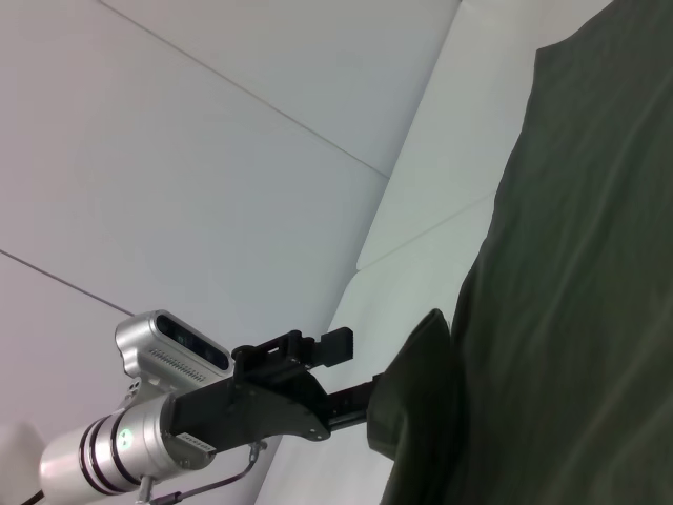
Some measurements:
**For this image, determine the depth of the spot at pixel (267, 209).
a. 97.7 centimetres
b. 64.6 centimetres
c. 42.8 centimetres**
a.

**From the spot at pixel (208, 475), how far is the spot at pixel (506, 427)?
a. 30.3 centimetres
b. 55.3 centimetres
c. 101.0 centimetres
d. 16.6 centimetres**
b.

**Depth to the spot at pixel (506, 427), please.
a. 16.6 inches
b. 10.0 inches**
a.

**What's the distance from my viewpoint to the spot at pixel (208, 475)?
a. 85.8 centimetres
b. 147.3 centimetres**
a.

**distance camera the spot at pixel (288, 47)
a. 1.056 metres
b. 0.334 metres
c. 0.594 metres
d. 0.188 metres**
a.

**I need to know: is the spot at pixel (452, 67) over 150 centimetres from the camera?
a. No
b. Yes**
a.

